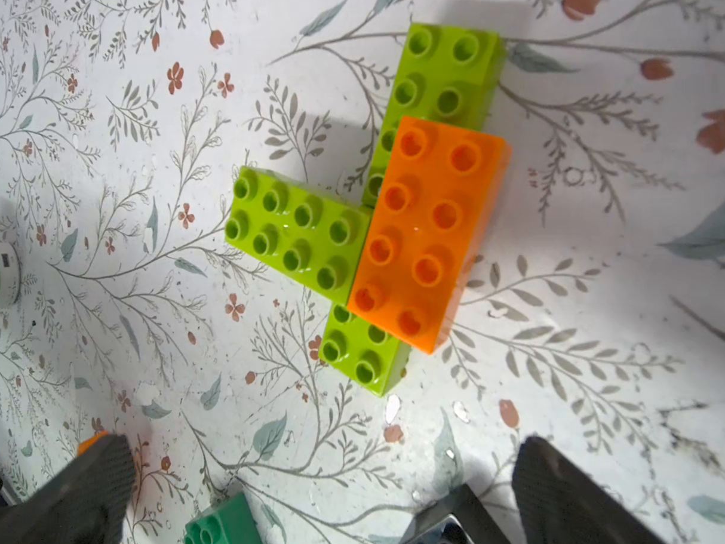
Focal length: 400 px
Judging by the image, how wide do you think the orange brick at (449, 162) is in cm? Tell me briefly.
The orange brick at (449, 162): about 3.3cm.
